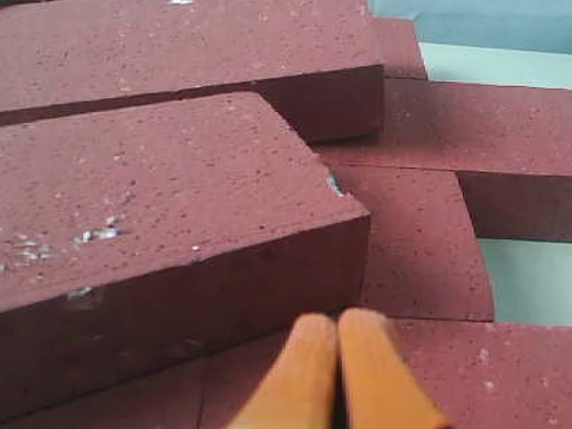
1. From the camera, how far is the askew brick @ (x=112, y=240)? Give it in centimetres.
24.8 centimeters or so.
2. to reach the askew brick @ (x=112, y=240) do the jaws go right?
No.
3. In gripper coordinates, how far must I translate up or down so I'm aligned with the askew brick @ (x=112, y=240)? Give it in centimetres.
Move 3.4 centimeters down.
